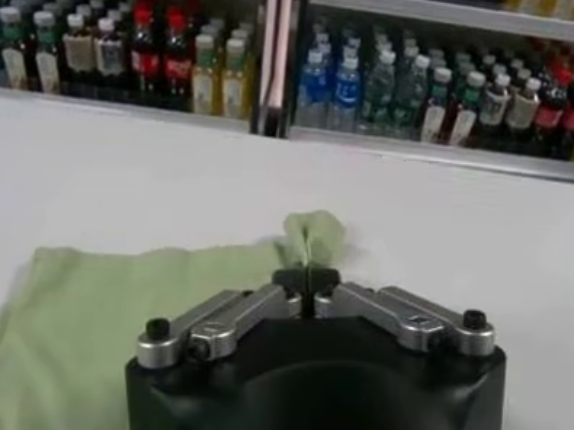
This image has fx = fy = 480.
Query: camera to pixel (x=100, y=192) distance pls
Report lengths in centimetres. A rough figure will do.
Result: 25 centimetres.
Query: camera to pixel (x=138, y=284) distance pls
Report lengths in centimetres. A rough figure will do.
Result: 22 centimetres.
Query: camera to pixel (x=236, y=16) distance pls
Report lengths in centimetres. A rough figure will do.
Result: 122 centimetres.
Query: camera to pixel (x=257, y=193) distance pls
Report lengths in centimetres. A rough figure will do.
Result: 27 centimetres.
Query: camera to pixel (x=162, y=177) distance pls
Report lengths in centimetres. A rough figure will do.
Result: 27 centimetres.
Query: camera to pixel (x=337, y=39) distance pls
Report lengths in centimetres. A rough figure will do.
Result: 122 centimetres.
